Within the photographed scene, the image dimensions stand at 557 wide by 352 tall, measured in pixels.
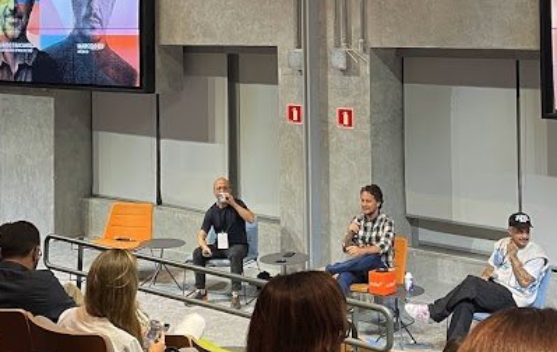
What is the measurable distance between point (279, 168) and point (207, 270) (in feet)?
15.7

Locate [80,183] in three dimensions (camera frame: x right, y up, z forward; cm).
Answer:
(-247, -10, 1354)

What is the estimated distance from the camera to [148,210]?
11.6 meters

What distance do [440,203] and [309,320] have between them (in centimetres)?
758

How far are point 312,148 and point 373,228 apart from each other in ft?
4.06

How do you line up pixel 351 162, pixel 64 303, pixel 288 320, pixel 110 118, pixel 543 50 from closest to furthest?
pixel 288 320 → pixel 64 303 → pixel 543 50 → pixel 351 162 → pixel 110 118

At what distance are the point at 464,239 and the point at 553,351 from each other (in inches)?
353

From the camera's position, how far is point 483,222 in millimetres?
10216

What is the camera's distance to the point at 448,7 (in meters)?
9.50

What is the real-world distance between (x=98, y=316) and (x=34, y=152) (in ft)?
28.2

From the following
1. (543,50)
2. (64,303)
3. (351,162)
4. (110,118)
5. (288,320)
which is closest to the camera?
(288,320)

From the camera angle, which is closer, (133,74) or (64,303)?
(64,303)

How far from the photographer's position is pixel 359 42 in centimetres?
1017

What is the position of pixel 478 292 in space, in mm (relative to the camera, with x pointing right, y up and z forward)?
(1501, -876, 8392)

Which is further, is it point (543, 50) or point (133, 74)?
point (133, 74)

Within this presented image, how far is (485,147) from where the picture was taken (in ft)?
33.3

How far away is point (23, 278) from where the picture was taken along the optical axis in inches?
234

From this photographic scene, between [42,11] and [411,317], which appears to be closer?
[411,317]

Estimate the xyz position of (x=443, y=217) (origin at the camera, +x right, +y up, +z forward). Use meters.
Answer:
(1.56, -0.39, 10.53)

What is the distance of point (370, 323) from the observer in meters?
9.79

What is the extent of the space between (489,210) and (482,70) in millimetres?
1277

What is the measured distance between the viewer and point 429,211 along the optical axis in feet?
34.9

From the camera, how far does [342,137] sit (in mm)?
10495
